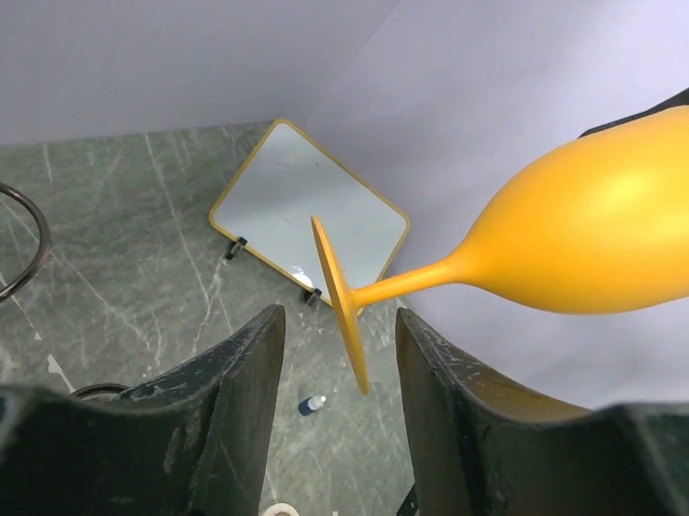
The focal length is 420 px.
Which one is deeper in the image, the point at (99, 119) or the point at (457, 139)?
the point at (457, 139)
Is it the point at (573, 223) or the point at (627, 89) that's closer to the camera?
the point at (573, 223)
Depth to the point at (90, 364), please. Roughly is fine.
about 46 cm
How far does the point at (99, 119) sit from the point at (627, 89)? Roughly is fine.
about 76 cm
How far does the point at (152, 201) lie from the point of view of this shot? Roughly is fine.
about 62 cm
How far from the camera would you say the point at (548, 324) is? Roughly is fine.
about 78 cm
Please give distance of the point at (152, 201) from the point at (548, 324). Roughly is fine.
about 72 cm
